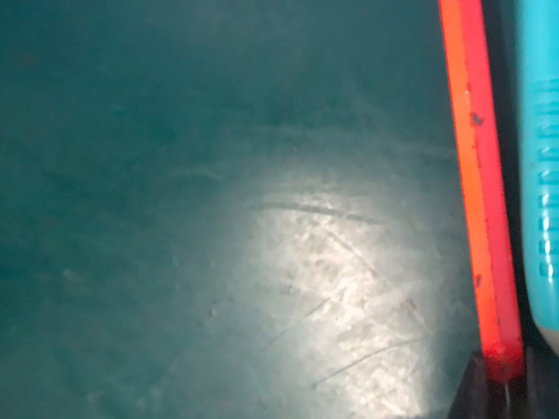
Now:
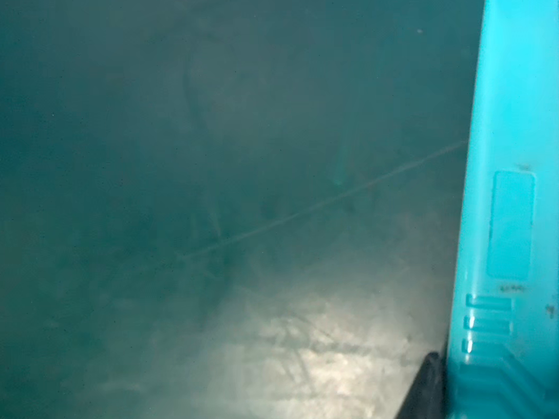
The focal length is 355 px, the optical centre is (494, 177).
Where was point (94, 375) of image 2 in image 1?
[158, 158]
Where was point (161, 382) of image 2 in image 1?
[227, 169]
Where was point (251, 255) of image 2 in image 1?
[314, 43]
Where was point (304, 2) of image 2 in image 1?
out of view
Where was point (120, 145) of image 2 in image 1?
out of view
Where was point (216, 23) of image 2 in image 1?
out of view
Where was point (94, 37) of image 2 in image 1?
out of view
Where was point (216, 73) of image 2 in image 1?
out of view
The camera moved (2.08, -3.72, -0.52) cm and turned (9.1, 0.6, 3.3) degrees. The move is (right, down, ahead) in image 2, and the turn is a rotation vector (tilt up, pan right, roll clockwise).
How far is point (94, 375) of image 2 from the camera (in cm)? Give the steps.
Match in image 1: (158, 158)
Lens distortion: small, but non-square pixels can throw off triangulation
Depth by eye ≈ 10.2 cm
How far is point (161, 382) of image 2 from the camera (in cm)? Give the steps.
Match in image 1: (227, 169)
Lens distortion: small, but non-square pixels can throw off triangulation
Depth by eye ≈ 10.1 cm
